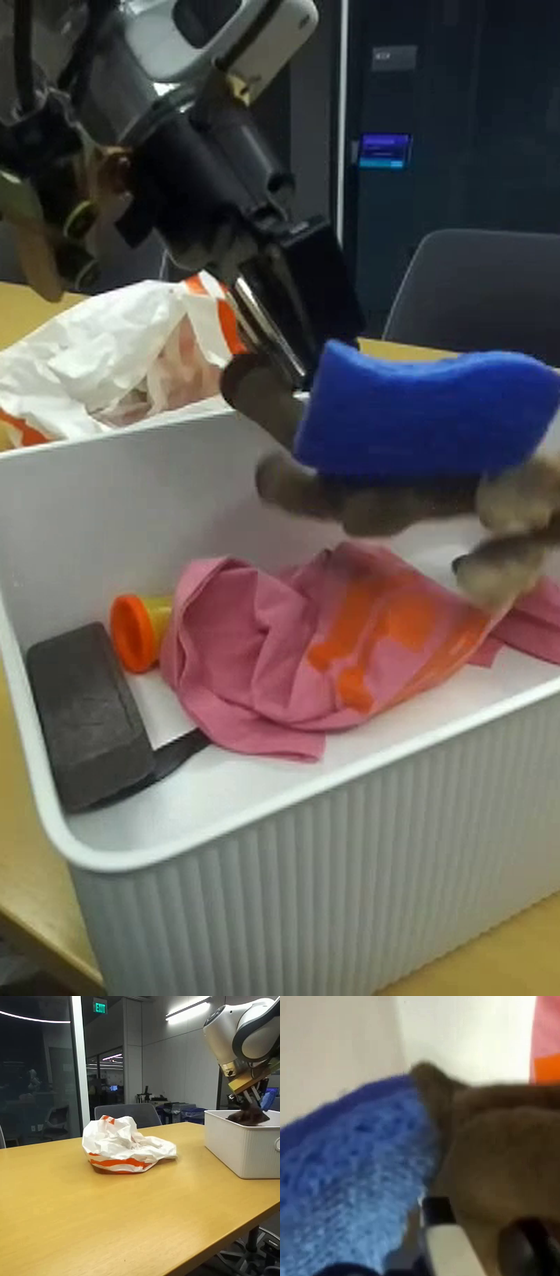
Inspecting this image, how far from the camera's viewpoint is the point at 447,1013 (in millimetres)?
363

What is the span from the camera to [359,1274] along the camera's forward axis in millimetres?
116

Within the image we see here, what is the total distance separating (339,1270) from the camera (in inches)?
4.60

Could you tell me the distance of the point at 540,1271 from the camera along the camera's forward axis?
0.144 metres

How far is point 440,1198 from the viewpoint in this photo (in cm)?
16.1

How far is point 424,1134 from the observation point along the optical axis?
16.7 centimetres

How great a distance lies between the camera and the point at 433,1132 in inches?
6.59

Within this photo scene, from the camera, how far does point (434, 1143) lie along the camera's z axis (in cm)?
16.8

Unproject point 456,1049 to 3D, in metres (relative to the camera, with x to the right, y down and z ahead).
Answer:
(0.022, -0.053, 0.375)

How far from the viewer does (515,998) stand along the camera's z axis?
0.333 m
